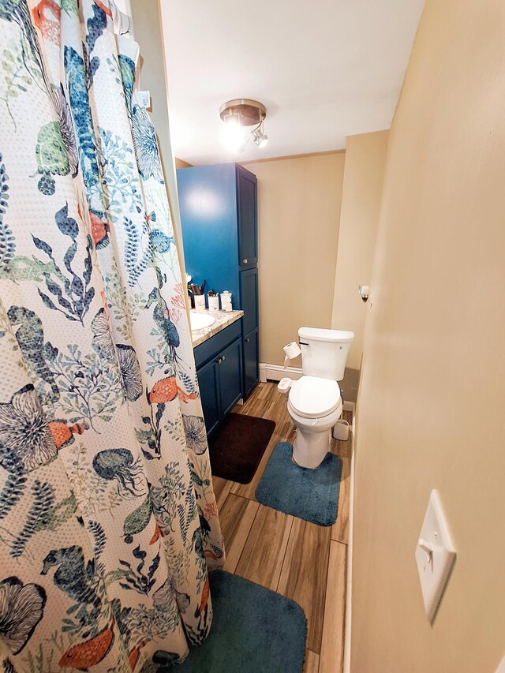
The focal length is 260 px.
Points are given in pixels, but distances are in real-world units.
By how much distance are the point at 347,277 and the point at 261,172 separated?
1.28 meters

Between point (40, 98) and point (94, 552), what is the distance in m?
0.98

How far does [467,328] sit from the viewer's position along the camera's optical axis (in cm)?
32

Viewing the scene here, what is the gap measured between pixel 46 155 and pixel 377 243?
5.65 ft

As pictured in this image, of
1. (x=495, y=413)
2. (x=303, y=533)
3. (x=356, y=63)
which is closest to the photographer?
(x=495, y=413)

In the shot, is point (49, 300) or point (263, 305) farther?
point (263, 305)

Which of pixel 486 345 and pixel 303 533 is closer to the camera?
pixel 486 345

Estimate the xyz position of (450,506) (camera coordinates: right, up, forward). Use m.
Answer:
(0.23, -0.20, 0.31)

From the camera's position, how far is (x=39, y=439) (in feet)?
1.60

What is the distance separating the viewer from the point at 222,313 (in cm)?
220

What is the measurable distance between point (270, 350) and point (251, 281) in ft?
2.65

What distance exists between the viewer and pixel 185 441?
97 centimetres

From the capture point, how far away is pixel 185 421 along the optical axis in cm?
102

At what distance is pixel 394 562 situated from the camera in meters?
0.52

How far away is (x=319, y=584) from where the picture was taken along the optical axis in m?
1.21

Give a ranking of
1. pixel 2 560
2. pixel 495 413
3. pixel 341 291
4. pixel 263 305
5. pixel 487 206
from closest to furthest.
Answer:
pixel 495 413
pixel 487 206
pixel 2 560
pixel 341 291
pixel 263 305

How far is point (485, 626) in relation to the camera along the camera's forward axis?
22 cm

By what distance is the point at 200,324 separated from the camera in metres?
1.90

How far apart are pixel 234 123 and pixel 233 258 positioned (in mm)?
907

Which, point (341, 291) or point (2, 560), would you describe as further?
point (341, 291)

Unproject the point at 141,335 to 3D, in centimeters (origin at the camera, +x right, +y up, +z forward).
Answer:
(-33, 0, 77)

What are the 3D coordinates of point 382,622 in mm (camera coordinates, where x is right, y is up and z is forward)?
(279, -614, 562)

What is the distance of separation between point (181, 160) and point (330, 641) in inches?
127
